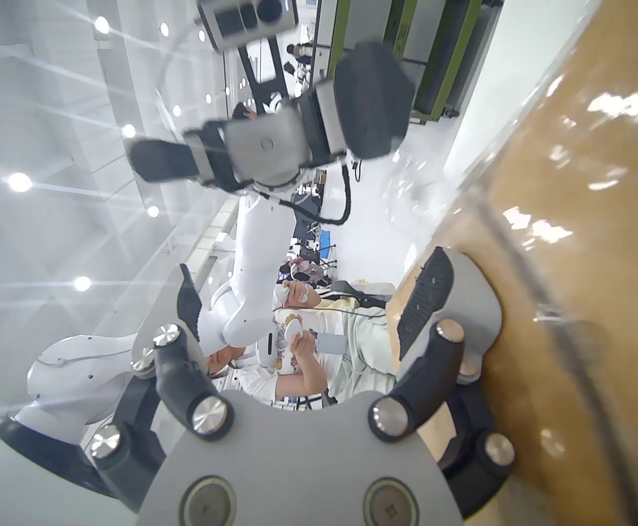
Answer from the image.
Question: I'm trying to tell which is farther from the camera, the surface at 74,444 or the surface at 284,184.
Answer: The surface at 74,444

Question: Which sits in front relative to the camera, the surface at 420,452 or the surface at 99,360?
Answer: The surface at 420,452

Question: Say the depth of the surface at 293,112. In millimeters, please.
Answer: About 155 millimetres

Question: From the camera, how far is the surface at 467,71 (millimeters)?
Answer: About 1214 millimetres

